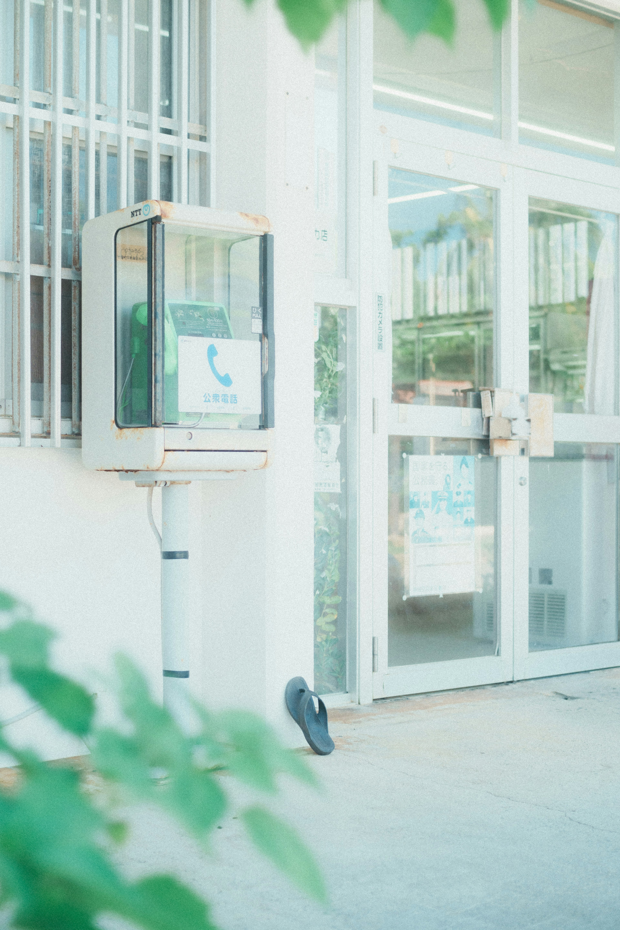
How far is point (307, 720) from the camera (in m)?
3.641
